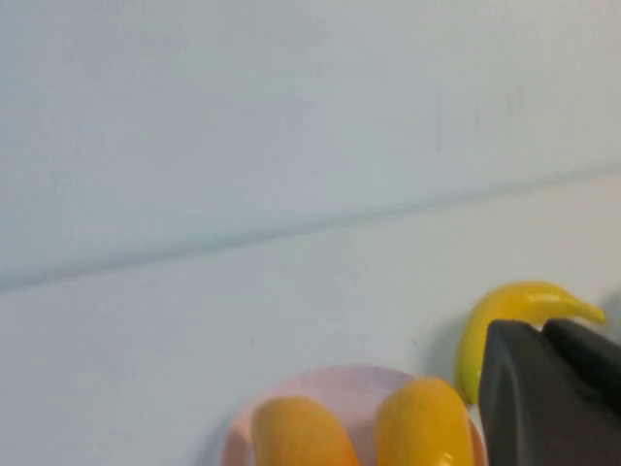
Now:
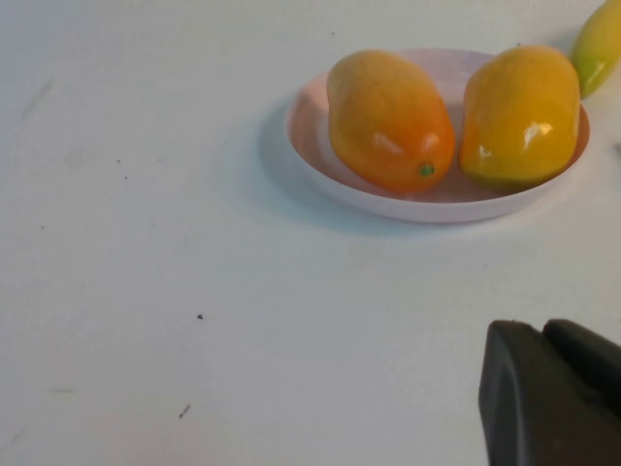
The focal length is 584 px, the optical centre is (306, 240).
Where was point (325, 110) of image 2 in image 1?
[252, 449]
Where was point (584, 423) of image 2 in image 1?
on the gripper
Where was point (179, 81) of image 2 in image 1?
[113, 417]
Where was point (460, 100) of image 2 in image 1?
[372, 415]
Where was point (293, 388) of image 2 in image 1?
out of view
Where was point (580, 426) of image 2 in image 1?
on the gripper
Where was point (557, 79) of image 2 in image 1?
[445, 423]
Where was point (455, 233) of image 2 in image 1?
out of view
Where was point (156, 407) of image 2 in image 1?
out of view
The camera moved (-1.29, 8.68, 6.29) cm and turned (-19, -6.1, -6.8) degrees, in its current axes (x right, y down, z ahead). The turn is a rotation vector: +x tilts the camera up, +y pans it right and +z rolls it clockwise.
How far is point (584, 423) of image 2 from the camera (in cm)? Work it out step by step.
Same point in image 1: it moves with the camera, so can't triangulate
Estimated depth ≈ 7.4 cm
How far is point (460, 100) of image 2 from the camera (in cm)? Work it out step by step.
Same point in image 1: (372, 415)
Lens distortion: small
With the camera's turn undone = (372, 415) rotated by (19, 6.1, 6.8) degrees = (423, 228)
Disparity in y = 228 - 100 = 128 px
Pixels from centre = 228 - 240 = -12 px
Depth = (focal length * move down - pixels from centre * move ahead) / disparity = (584 * 8.68 - (-12) * 6.29) / 128 = (5069.12 - (-75.48)) / 128 = 5144.6 / 128 = 40.2 cm
